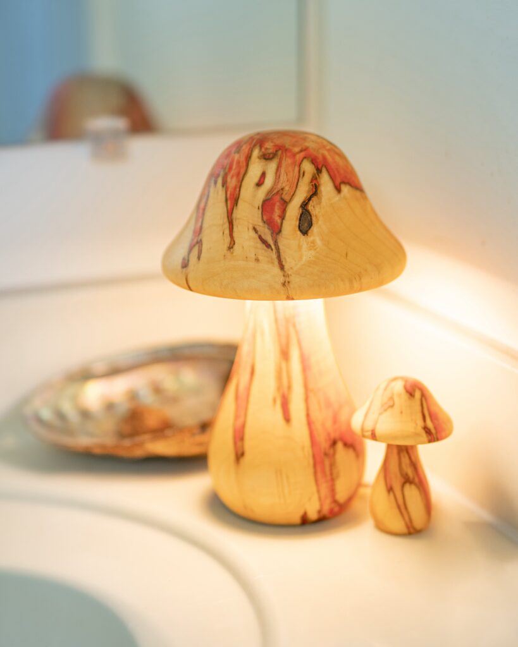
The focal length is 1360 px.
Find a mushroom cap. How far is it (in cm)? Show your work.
Location: (283, 225)
Endpoints: (182, 230), (382, 223)
Apparent size = sqrt((382 - 182)**2 + (230 - 223)**2) = 200 px
Real size ~ 10.4 cm
Distance from the camera = focal length * real size / apparent size = 1360 * 10.4 / 200 = 70.7 cm
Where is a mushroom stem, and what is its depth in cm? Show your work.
Location: (285, 420)
Endpoints: (283, 301), (285, 522)
Apparent size = sqrt((285 - 283)**2 + (522 - 301)**2) = 221 px
Real size ~ 12.3 cm
Distance from the camera = focal length * real size / apparent size = 1360 * 12.3 / 221 = 75.7 cm
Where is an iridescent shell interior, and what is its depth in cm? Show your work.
Location: (135, 402)
Endpoints: (28, 423), (224, 384)
Apparent size = sqrt((224 - 28)**2 + (423 - 384)**2) = 200 px
Real size ~ 13.1 cm
Distance from the camera = focal length * real size / apparent size = 1360 * 13.1 / 200 = 89.1 cm
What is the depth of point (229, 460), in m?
0.76
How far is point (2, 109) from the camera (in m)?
0.88
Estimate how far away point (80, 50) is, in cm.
89.0
